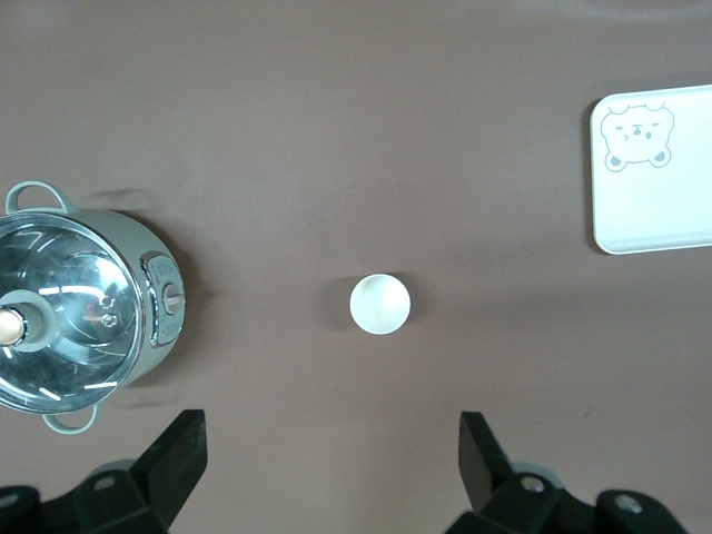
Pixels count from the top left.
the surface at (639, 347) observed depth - 25.1 inches
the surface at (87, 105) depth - 23.7 inches
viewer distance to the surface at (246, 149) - 24.0 inches
